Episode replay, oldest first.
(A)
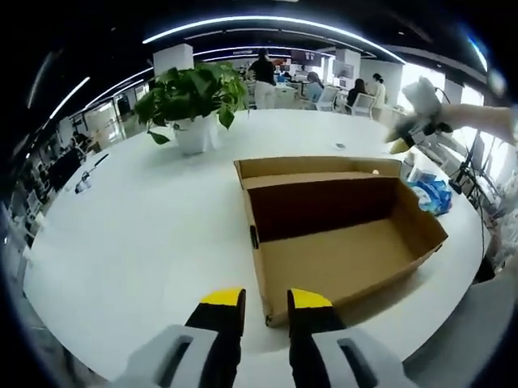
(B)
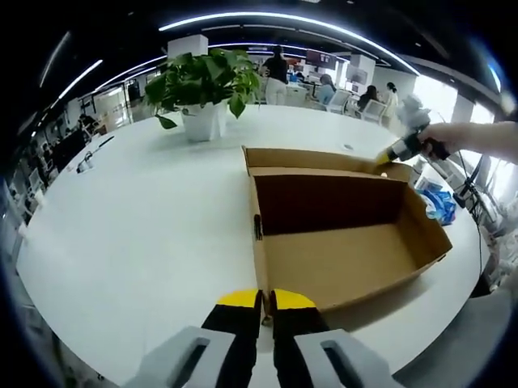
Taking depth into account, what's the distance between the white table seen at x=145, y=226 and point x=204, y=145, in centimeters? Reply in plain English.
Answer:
It's about 30.4 cm.
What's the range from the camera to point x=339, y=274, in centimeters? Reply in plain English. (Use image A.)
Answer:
Roughly 22.0 cm.
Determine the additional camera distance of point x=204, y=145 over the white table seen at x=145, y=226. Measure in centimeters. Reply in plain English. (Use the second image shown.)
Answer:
Looks like 20.9 cm.
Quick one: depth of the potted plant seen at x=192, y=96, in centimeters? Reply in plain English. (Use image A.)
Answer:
I'd say 31.6 cm.
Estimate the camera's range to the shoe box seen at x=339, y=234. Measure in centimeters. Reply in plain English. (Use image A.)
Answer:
It's roughly 27.0 cm from the lens.
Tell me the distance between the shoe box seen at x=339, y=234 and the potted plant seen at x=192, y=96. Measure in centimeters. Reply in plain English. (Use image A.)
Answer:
Somewhere around 44.4 cm.
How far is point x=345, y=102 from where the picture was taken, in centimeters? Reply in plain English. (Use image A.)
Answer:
I'd say 237.6 cm.
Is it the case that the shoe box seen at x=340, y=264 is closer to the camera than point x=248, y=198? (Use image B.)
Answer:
Yes.
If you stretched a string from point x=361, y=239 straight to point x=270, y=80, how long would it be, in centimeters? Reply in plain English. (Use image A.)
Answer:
Straight line: 275.5 cm.
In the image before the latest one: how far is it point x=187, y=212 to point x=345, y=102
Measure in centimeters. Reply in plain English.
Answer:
325.6 cm
